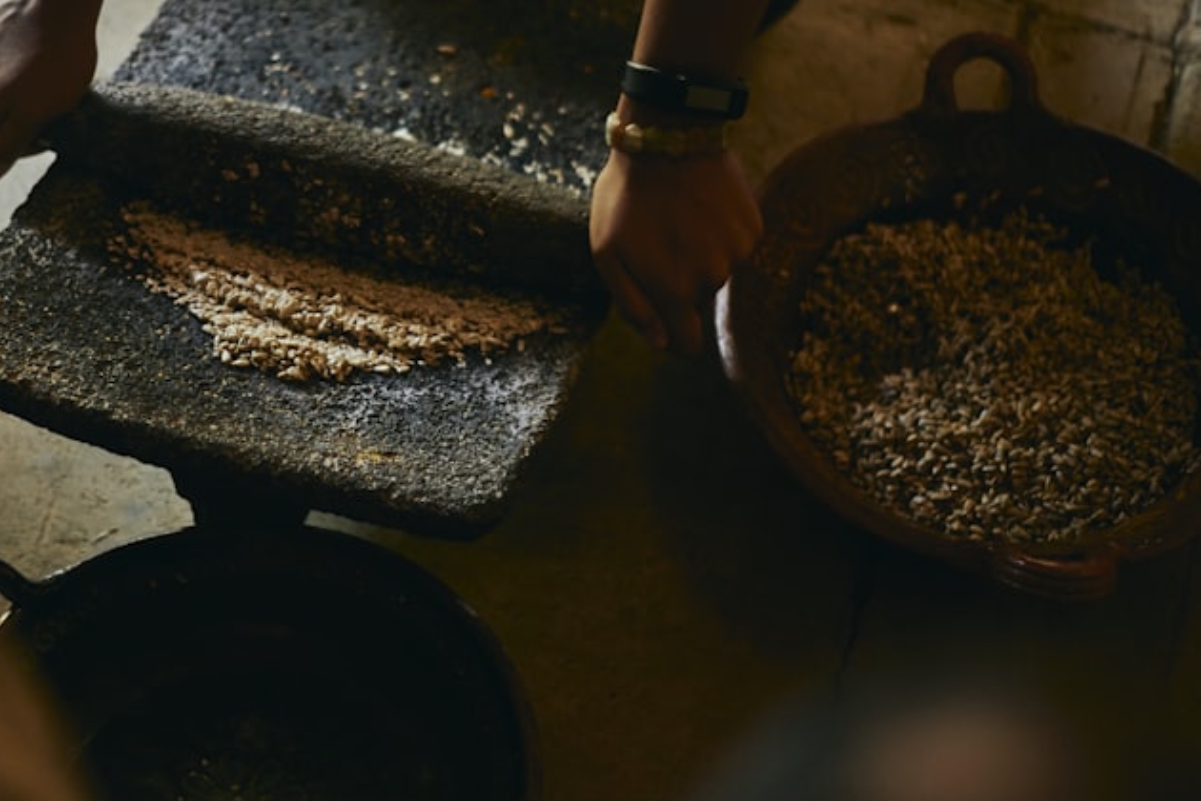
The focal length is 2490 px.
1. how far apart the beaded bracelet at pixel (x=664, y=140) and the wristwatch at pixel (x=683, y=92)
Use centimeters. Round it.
~3 cm
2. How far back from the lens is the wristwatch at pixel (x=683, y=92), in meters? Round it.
~1.27 m
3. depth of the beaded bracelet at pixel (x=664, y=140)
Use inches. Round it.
~50 in
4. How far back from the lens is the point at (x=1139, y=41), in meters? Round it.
~1.68 m
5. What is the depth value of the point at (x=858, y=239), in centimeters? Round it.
~145 cm
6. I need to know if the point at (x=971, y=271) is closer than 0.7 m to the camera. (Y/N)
N
